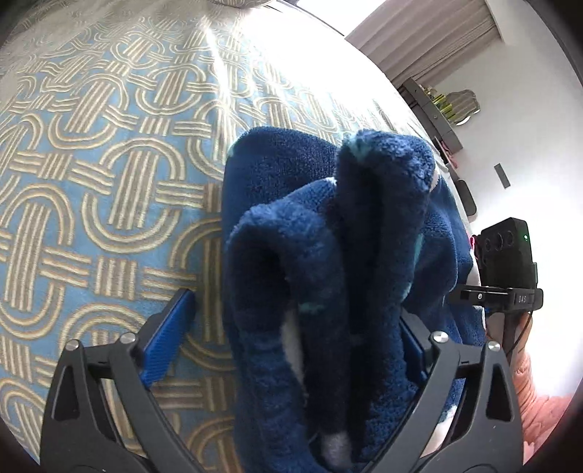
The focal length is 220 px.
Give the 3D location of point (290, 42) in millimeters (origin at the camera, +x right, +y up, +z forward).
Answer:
(15, 400, 347)

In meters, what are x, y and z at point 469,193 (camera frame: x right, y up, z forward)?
(1.921, 0.407, 1.698)

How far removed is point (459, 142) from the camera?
66.63 inches

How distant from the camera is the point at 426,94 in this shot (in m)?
1.814

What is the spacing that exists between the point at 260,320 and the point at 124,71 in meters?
0.223

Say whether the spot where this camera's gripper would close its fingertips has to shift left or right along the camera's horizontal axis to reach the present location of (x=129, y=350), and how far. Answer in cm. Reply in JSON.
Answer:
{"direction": "left", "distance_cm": 5.4}

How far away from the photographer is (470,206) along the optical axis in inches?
66.70

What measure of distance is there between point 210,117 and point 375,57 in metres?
2.574

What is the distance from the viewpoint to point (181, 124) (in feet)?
0.479

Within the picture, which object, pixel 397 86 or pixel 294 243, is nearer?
pixel 294 243

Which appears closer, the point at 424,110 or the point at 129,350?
the point at 129,350

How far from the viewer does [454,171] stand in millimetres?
1691

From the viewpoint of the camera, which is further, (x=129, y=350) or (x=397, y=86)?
(x=397, y=86)

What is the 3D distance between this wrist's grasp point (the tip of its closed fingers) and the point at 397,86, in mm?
2997

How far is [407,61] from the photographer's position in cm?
166.1

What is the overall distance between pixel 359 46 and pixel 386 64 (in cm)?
40.6

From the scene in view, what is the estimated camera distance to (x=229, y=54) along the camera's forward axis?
0.210 metres

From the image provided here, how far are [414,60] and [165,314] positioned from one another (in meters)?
2.919

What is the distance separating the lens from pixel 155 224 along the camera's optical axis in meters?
0.115

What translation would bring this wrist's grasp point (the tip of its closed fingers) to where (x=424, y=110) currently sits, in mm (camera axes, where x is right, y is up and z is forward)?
(1569, 1398, 1734)

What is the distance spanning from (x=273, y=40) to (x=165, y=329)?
464mm

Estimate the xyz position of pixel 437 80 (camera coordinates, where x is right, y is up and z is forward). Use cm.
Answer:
(188.9, 187.8, 178.4)

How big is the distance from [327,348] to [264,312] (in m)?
0.024

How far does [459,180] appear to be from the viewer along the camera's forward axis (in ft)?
5.864

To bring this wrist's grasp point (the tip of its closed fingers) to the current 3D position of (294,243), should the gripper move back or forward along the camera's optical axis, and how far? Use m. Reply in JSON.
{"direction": "back", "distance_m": 0.068}
